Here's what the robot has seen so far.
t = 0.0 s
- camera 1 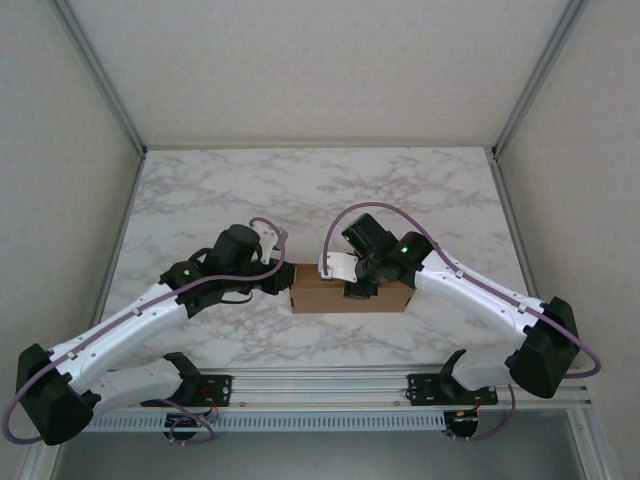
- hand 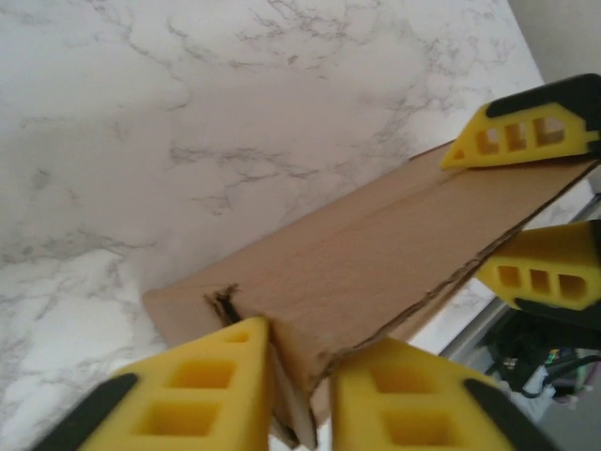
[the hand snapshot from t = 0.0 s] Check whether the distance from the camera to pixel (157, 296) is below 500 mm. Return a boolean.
True
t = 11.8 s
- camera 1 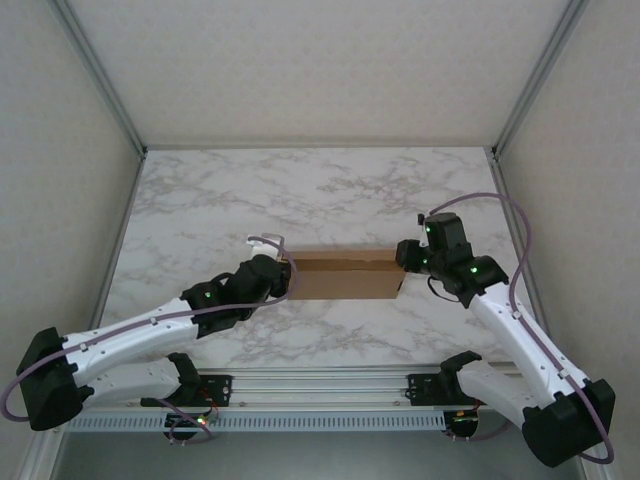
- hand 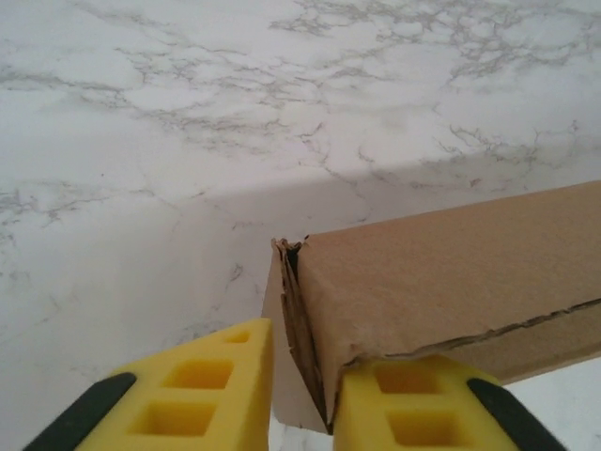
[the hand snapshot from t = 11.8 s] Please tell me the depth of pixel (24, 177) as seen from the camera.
Pixel (24, 177) appears at a camera distance of 277 mm.
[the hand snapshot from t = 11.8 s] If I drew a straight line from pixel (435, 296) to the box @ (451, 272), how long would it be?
Measured point to point, pixel (435, 296) and the box @ (451, 272) are 11 mm apart.
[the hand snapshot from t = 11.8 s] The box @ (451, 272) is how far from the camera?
The image puts the box @ (451, 272) at a depth of 87 mm.
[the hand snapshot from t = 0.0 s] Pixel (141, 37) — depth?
Pixel (141, 37) sits 273 mm from the camera.
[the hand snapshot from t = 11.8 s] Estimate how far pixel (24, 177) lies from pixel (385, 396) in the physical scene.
From pixel (385, 396) to pixel (24, 177) it is 318 mm.
